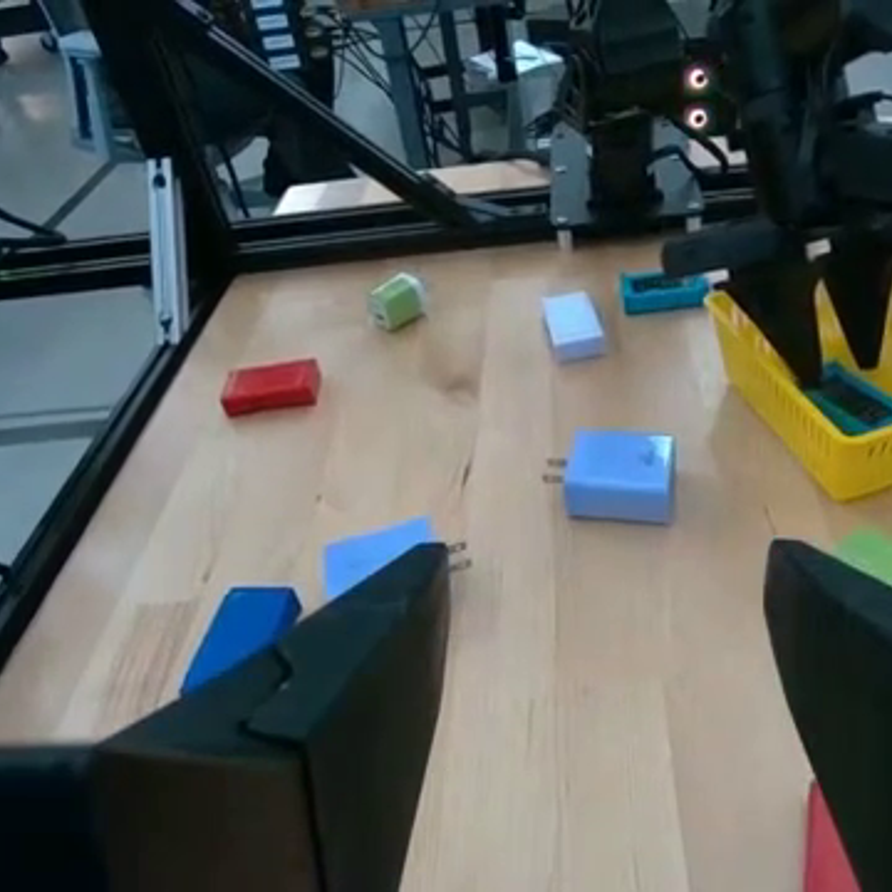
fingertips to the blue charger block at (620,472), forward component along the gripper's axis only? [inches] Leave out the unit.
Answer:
11.5
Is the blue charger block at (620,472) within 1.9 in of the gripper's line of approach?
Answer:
no
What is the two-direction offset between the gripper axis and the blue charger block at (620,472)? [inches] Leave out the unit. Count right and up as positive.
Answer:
1.2, -4.2
